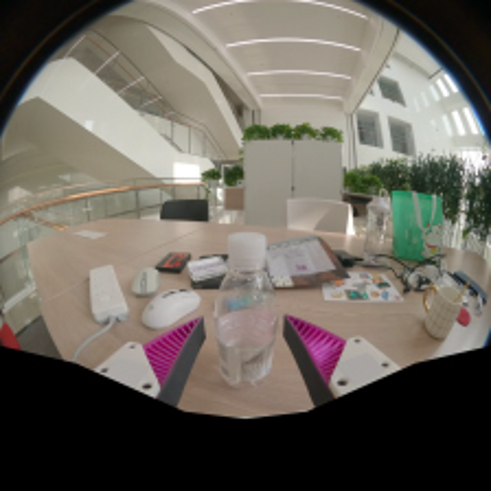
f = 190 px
The green container seen at (404, 218) and the bottle seen at (246, 321) sit about 685 mm from each other.
The true width of the bottle seen at (246, 321) is 47 mm.
